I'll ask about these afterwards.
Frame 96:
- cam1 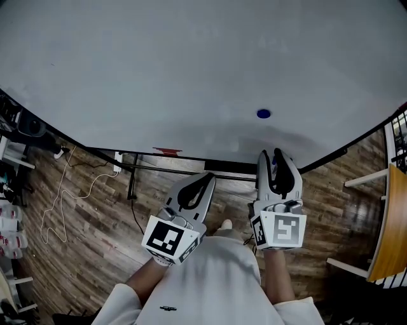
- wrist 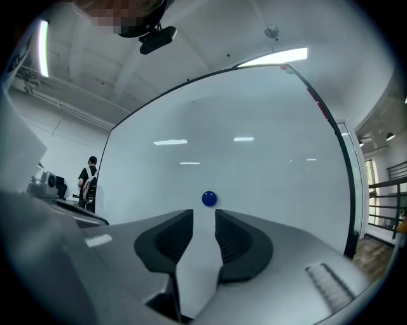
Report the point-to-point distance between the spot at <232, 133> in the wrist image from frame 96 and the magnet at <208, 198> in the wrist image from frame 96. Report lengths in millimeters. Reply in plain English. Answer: Straight-line distance, the spot at <232, 133> in the wrist image from frame 96 to the magnet at <208, 198> in the wrist image from frame 96: 148 mm.
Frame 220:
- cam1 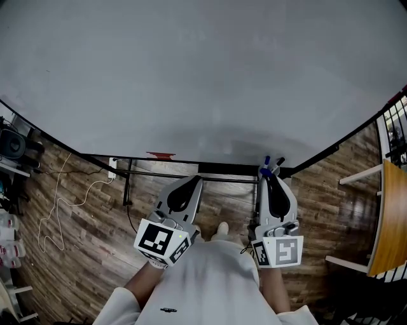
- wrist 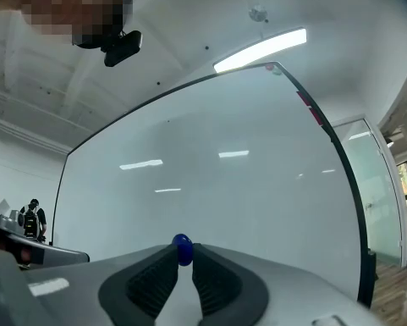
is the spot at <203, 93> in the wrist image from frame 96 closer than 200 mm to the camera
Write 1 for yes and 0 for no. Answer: 0
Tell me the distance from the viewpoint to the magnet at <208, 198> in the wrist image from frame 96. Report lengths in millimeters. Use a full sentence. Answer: The magnet at <208, 198> in the wrist image from frame 96 has a depth from the camera of 181 mm.
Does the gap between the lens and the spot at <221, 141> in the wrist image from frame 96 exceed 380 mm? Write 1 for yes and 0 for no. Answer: 0
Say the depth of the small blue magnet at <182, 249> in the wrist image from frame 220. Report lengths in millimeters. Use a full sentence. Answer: The estimated depth of the small blue magnet at <182, 249> in the wrist image from frame 220 from the camera is 100 mm.
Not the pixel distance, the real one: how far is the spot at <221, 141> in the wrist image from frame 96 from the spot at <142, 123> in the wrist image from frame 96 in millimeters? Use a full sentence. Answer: The direct distance between the spot at <221, 141> in the wrist image from frame 96 and the spot at <142, 123> in the wrist image from frame 96 works out to 374 mm.
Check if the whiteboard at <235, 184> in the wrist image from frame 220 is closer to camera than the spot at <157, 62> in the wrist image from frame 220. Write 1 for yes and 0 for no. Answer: 1
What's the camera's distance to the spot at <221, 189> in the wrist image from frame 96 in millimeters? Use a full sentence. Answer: From the lens, the spot at <221, 189> in the wrist image from frame 96 is about 180 mm away.
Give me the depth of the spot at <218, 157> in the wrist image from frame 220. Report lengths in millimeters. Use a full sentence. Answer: The estimated depth of the spot at <218, 157> in the wrist image from frame 220 from the camera is 273 mm.
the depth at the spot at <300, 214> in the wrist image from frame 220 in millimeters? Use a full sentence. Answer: The z-distance from the camera to the spot at <300, 214> in the wrist image from frame 220 is 188 mm.
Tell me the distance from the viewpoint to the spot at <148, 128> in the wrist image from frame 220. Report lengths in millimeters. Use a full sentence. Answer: The estimated depth of the spot at <148, 128> in the wrist image from frame 220 from the camera is 381 mm.
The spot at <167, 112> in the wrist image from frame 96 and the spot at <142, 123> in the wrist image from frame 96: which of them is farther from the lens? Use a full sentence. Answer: Checking the spot at <167, 112> in the wrist image from frame 96 against the spot at <142, 123> in the wrist image from frame 96, the farther from the camera turns out to be the spot at <142, 123> in the wrist image from frame 96.
